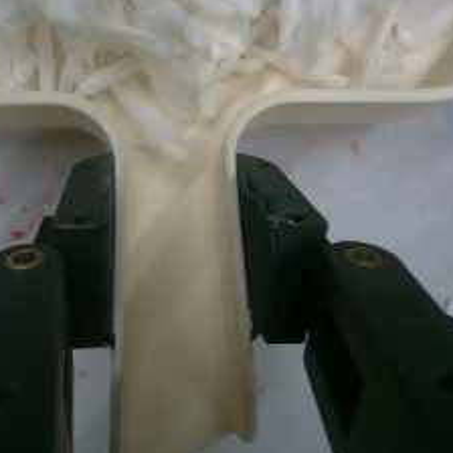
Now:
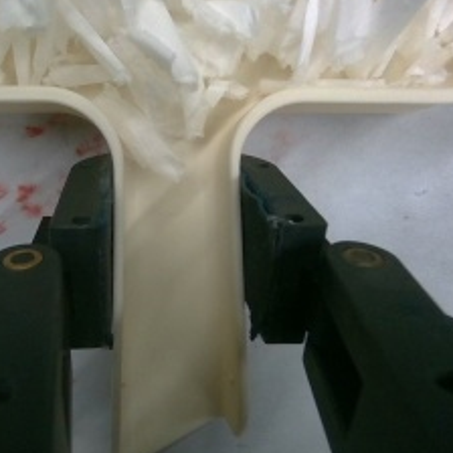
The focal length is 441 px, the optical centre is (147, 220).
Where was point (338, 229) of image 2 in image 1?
hidden
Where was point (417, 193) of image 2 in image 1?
hidden
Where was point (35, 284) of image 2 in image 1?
on the gripper
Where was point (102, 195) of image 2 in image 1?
on the gripper
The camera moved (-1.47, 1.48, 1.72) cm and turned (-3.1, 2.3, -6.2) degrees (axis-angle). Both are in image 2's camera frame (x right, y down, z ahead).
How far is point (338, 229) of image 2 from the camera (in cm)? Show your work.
Match in image 1: hidden, so can't triangulate
Estimated depth ~ 11.1 cm
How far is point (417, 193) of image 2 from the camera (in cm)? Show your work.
Match in image 1: hidden, so can't triangulate
Estimated depth ~ 11.1 cm
